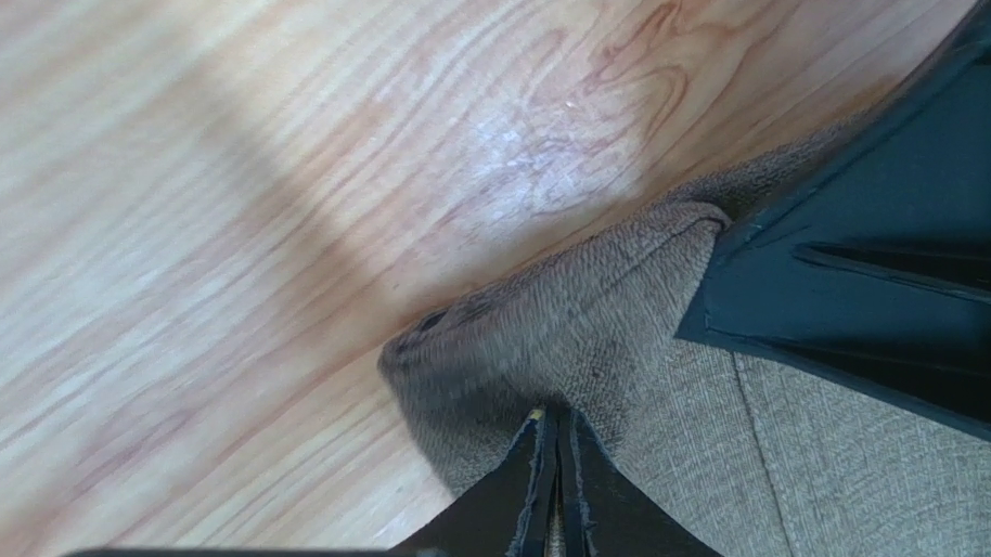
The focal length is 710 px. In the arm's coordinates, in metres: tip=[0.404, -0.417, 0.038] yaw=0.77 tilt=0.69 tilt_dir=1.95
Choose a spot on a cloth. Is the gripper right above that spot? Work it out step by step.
Cloth: pixel (607, 315)
Going straight down, the gripper lands at: (536, 402)
Gap right in the picture ≈ 0.010 m
Gap up in the picture ≈ 0.023 m
Picture right, in the arm's axes = (cos(yaw), sin(yaw)) = (cos(0.77), sin(0.77)) = (0.718, 0.696)
Picture up, in the arm's axes = (-sin(yaw), cos(yaw)) = (-0.696, 0.718)
Move = gap right · picture right + gap up · picture up = 0.010 · (0.718, 0.696) + 0.023 · (-0.696, 0.718) = (-0.009, 0.023) m
New position = tip + move = (0.404, -0.417) + (-0.009, 0.023) = (0.395, -0.394) m
Length of the move = √((-0.009)² + 0.023²) = 0.025 m
Lined up (within 0.02 m)? 0.025 ≥ 0.02, so no
